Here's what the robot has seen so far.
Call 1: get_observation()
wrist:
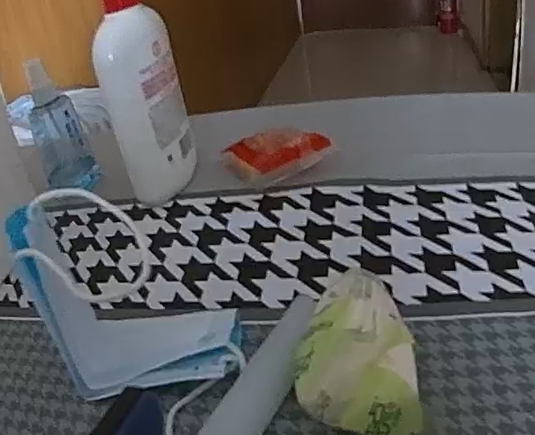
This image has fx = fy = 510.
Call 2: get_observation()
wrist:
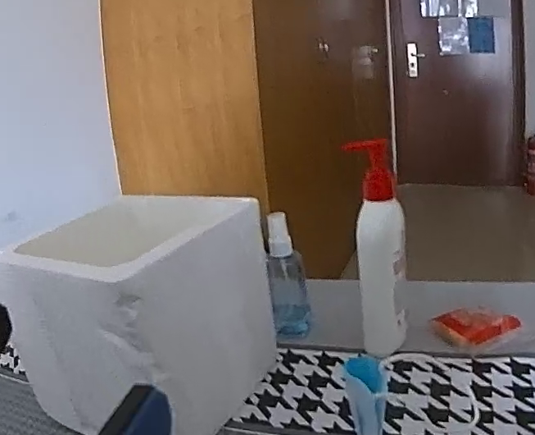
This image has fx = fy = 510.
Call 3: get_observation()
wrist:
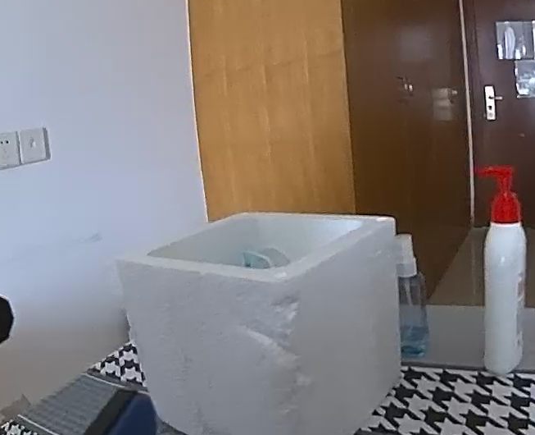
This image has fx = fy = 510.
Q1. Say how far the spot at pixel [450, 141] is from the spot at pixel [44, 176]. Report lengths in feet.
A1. Around 8.1 ft

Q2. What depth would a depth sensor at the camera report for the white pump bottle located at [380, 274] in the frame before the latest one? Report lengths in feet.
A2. Around 1.4 ft

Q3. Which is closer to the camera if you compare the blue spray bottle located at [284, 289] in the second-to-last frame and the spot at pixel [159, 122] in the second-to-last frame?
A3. The blue spray bottle located at [284, 289] in the second-to-last frame

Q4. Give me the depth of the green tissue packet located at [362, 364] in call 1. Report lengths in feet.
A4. Around 0.6 ft

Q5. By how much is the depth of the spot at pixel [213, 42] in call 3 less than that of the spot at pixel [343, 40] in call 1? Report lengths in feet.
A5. 5.6 ft

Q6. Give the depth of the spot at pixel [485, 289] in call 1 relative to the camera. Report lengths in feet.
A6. Around 0.8 ft

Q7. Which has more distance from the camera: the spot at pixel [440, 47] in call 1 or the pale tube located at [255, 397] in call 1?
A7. The spot at pixel [440, 47] in call 1

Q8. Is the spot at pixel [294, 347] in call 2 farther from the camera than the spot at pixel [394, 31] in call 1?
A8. No

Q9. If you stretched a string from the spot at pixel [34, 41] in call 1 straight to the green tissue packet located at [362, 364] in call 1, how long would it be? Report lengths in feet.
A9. Around 5.3 ft

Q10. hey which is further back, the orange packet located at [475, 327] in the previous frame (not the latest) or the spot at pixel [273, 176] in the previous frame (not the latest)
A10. The spot at pixel [273, 176] in the previous frame (not the latest)

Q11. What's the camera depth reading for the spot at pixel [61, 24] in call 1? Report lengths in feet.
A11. Around 4.6 ft

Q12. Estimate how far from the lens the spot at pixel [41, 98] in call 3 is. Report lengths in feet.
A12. Around 4.1 ft

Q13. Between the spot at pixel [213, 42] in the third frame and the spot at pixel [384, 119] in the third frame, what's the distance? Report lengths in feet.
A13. Around 2.3 ft

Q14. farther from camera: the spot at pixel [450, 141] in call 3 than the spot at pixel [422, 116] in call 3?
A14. Yes

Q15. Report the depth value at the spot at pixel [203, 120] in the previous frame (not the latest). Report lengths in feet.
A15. Around 5.3 ft

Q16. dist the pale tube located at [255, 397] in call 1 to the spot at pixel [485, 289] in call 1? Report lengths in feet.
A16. Around 0.4 ft

